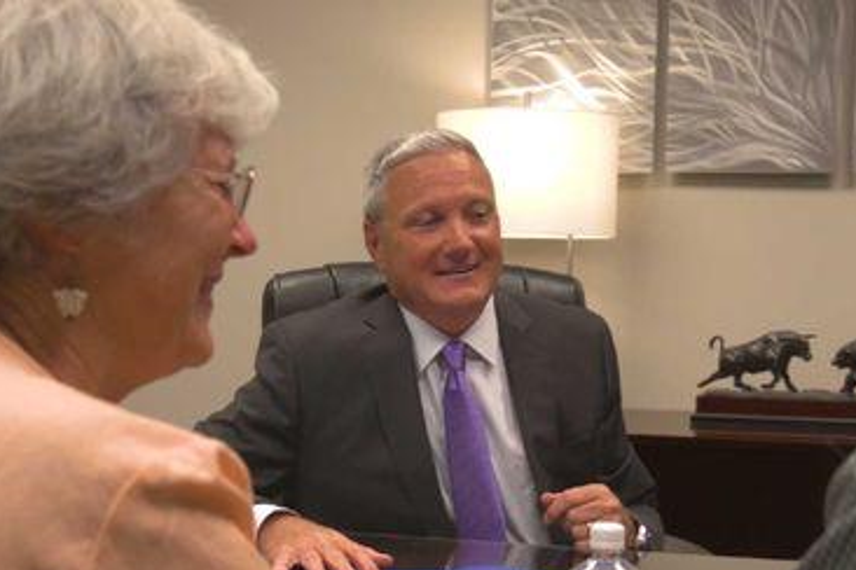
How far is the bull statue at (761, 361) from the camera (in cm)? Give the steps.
Opposite edges: (707, 346), (811, 351)
Real span: about 25.5 cm
Apparent span = sqrt((811 - 707)^2 + (351 - 346)^2) = 104 px
Focal length: about 1420 px
Distance = focal length * real span / apparent span = 1420 * 25.5 / 104 = 348.2 cm
